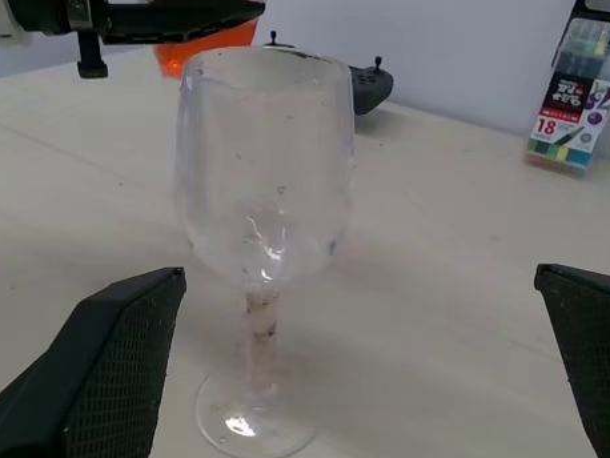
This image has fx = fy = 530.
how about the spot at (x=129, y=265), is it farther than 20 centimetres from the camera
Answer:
yep
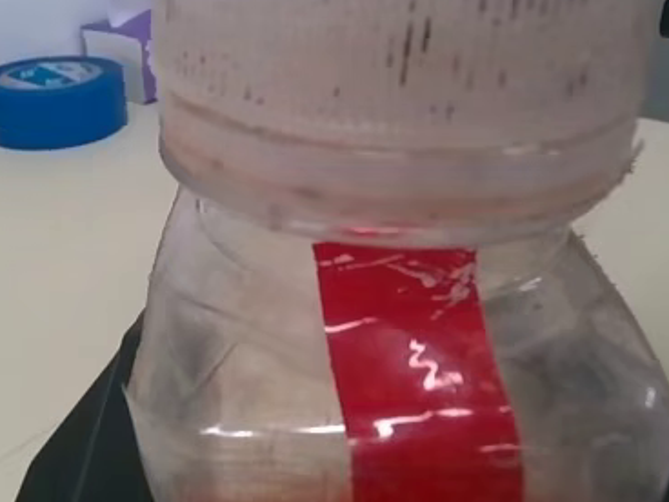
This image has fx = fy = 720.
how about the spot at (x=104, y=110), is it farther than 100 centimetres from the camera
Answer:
nope
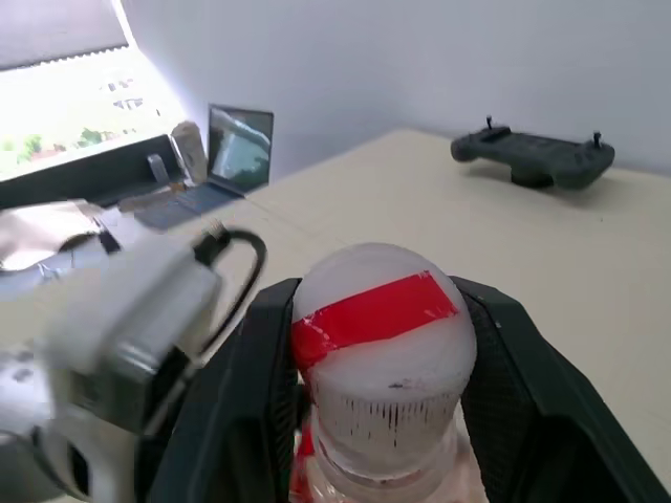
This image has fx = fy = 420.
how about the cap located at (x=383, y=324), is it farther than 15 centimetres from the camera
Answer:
nope
